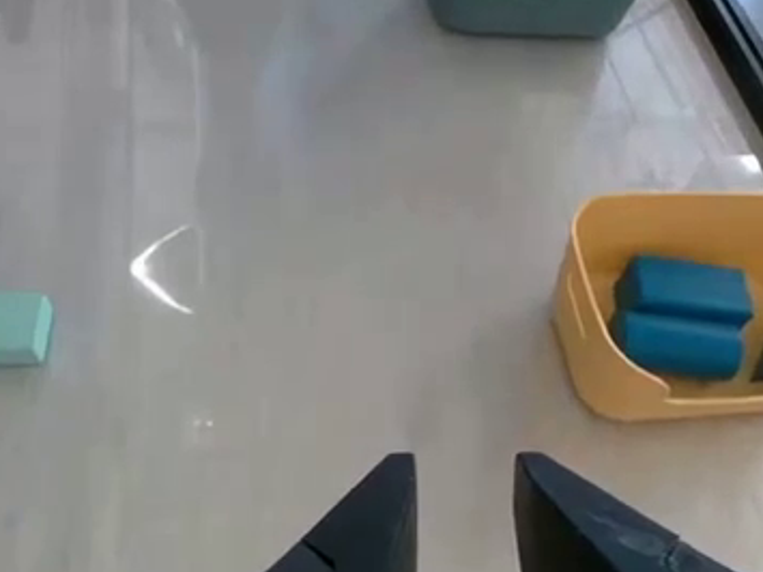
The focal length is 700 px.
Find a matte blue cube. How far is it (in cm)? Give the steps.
Pixel: (669, 287)
Edges: (621, 280), (750, 299)
Size in the image = √((750 − 621)² + (299 − 280)²) = 130 px
Physical size ≈ 6.5 cm
Distance = focal length × physical size / size in the image = 700 × 6.5 / 130 = 35.0 cm
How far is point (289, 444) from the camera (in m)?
0.309
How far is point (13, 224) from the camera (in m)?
0.343
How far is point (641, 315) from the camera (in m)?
0.339
